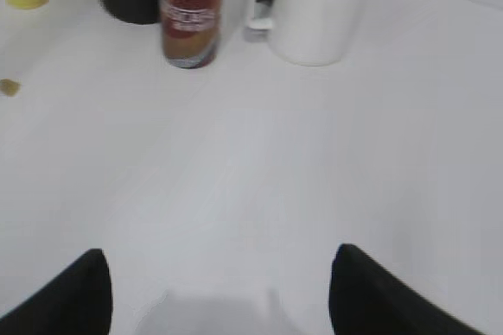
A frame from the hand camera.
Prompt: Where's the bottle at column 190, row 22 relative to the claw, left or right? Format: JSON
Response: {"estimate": "left"}

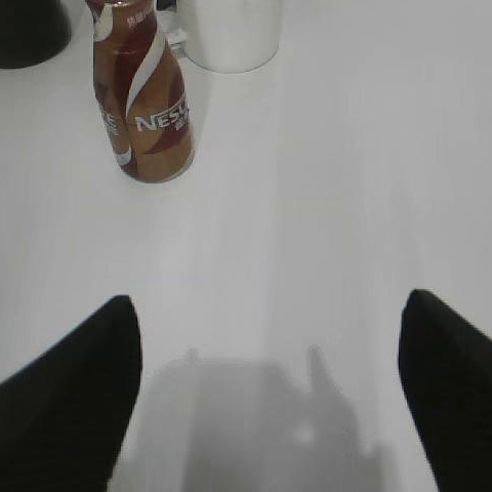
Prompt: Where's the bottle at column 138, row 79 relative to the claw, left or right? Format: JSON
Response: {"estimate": "left"}

